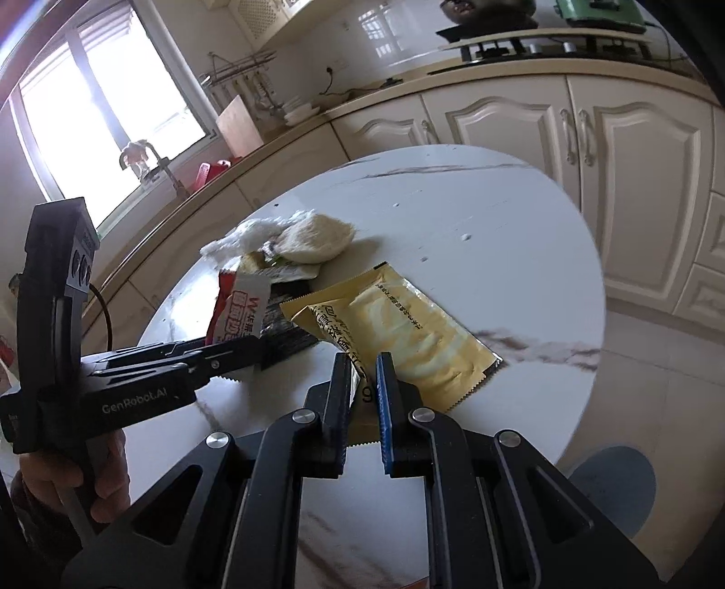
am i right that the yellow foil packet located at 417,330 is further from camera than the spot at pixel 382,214 No
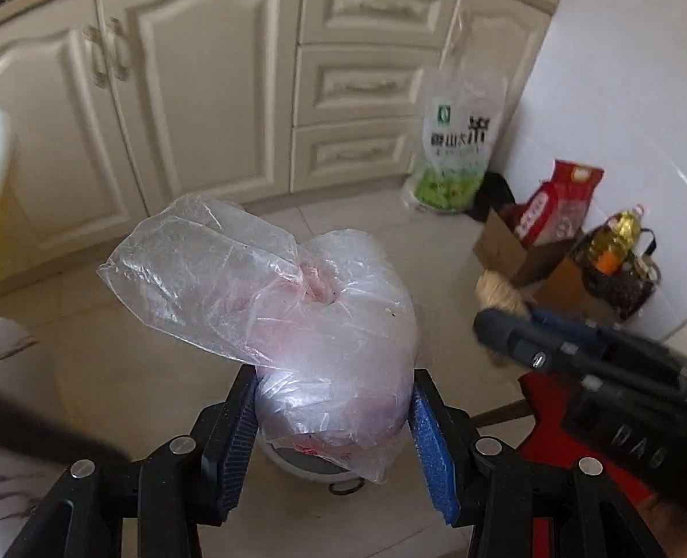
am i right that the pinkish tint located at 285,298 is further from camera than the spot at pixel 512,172 No
